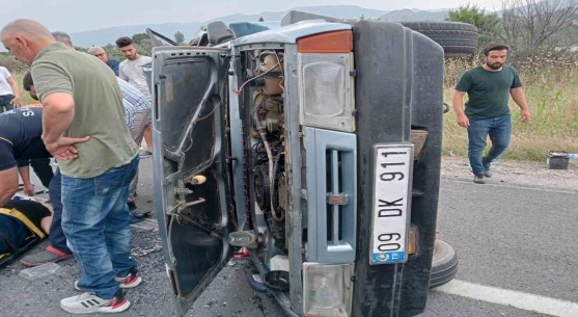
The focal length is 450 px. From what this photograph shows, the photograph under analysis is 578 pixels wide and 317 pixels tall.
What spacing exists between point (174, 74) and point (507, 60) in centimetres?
1429

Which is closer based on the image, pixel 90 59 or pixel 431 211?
pixel 431 211

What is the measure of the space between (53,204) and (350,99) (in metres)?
2.71

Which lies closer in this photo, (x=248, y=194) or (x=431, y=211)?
(x=431, y=211)

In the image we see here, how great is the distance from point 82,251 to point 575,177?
18.0ft

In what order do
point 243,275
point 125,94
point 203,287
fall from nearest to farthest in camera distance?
point 203,287, point 243,275, point 125,94

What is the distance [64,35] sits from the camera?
4.05 meters

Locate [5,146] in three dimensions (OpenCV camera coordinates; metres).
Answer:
(-1.98, -0.09, 3.11)

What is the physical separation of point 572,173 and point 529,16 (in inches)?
474

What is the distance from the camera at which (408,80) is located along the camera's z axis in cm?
194

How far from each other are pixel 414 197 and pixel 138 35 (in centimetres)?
3573

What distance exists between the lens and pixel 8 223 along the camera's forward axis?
11.6ft

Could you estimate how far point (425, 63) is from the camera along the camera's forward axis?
2017 mm

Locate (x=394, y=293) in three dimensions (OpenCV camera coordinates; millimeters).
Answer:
(498, 635, 2125)

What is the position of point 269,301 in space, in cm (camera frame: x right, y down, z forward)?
(-12, 90, 281)

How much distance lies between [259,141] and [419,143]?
1.07 meters

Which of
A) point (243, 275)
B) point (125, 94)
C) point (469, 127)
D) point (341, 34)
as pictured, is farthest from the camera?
point (469, 127)

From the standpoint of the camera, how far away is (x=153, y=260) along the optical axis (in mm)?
3487

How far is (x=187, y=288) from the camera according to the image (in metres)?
2.40

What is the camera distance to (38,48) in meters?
2.58

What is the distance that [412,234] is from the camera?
2.13 m

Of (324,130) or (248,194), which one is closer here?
(324,130)

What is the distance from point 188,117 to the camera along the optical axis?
8.20ft
